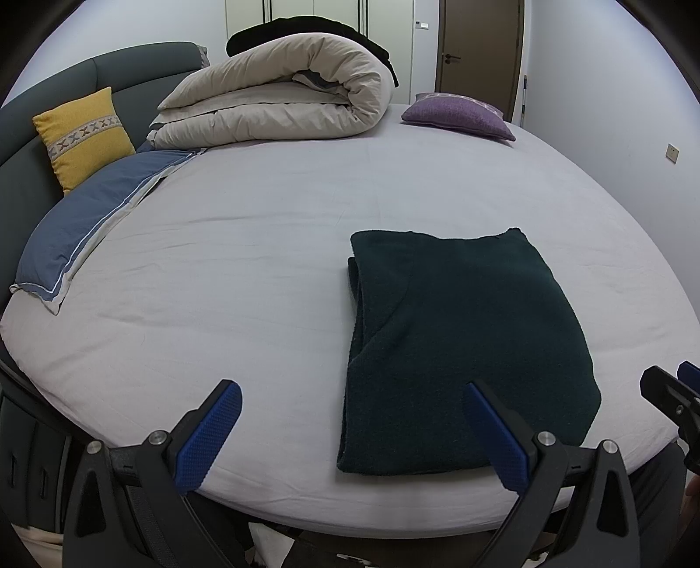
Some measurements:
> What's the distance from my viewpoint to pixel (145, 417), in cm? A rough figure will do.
19cm
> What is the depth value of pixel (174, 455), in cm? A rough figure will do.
6cm
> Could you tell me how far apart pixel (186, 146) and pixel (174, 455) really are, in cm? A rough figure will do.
110cm
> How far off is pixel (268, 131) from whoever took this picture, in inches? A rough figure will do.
27in
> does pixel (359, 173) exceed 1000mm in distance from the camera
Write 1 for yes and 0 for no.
0
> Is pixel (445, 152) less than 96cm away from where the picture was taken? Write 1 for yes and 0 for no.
1
